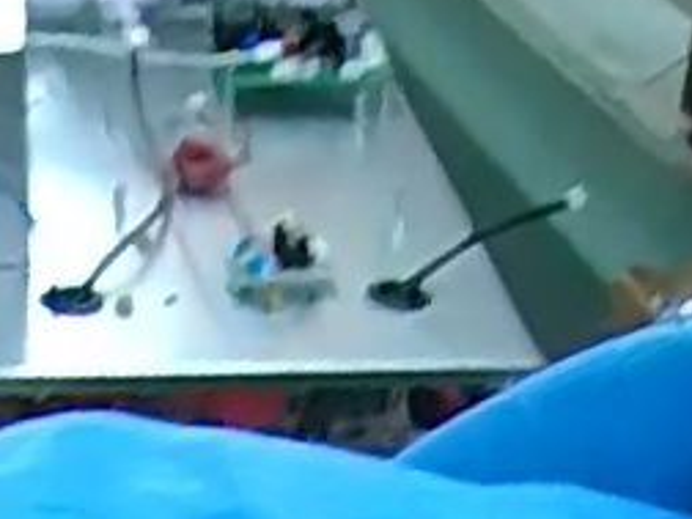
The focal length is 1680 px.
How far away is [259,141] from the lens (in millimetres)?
992

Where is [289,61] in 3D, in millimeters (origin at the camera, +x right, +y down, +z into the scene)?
(-35, -120, 1030)

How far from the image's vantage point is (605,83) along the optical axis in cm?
230.2

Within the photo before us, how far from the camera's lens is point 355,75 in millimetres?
1032

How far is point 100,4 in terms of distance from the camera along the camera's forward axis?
1.21 meters

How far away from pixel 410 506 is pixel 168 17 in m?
1.01

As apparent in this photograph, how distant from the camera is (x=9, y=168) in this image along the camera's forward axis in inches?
31.39

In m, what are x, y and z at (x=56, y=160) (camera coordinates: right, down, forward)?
(-0.178, -0.061, 1.033)

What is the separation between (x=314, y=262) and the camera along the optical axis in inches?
31.73

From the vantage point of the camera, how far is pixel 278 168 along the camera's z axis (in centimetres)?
100.9

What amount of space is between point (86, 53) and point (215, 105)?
8.4 centimetres

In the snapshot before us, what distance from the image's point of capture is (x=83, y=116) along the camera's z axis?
1010 millimetres

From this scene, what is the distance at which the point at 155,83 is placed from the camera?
3.349 feet

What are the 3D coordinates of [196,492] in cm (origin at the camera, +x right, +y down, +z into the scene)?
(-1.9, 3.0, 21.0)
